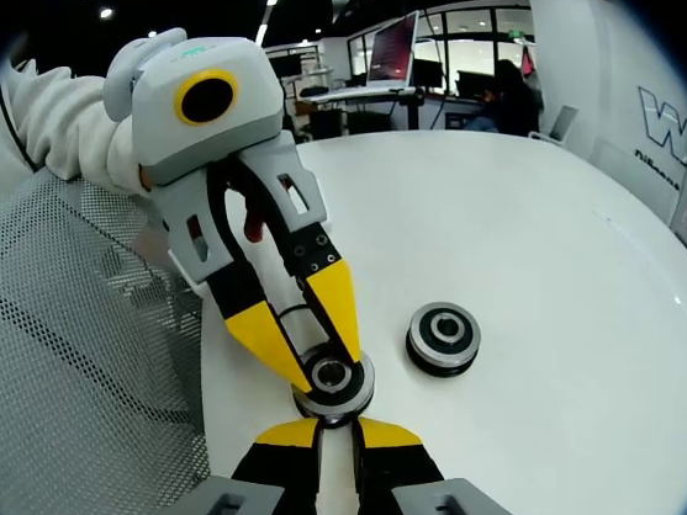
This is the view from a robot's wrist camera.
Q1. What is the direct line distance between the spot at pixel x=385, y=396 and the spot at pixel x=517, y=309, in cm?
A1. About 11.9 cm.

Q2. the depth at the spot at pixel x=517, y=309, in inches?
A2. Close to 6.3 in.

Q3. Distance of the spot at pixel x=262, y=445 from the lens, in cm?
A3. About 7.3 cm from the camera.

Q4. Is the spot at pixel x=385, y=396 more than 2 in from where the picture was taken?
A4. Yes.

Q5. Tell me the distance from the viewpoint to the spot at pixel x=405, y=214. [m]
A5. The depth is 0.264 m.

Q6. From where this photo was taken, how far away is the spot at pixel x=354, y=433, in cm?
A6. Roughly 9.4 cm.

